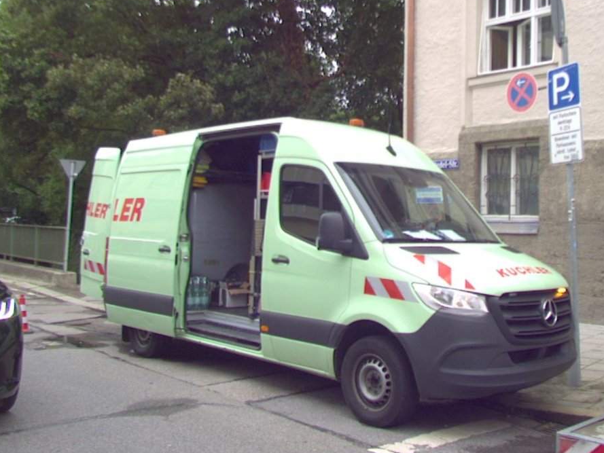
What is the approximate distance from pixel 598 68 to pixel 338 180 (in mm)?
6151

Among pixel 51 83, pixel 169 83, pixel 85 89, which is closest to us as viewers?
pixel 51 83

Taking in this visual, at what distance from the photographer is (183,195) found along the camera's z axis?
24.0 ft

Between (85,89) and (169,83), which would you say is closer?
(85,89)

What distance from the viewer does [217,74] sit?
21.9m

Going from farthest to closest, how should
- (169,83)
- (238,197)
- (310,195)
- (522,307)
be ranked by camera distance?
(169,83) → (238,197) → (310,195) → (522,307)

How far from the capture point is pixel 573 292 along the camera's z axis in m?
5.47

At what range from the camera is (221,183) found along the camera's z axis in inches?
316

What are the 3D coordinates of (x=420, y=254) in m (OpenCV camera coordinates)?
(0.91, 0.21, 5.13)

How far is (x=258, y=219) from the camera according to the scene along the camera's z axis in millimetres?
6909

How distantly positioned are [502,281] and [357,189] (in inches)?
56.0

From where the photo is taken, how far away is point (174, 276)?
23.8 ft

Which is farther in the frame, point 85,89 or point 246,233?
point 85,89

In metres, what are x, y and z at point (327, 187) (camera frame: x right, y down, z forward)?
(0.23, -0.32, 5.78)

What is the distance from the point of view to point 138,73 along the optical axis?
65.3 feet

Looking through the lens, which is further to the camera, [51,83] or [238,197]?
[51,83]

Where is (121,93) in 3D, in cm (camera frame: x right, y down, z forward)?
(-525, -379, 2012)

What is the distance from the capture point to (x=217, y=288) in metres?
7.96

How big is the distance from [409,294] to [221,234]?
11.2 feet

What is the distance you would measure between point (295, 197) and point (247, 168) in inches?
85.7

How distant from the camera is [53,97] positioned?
20.7 meters

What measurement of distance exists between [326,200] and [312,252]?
18.3 inches

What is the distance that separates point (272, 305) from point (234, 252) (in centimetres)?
203
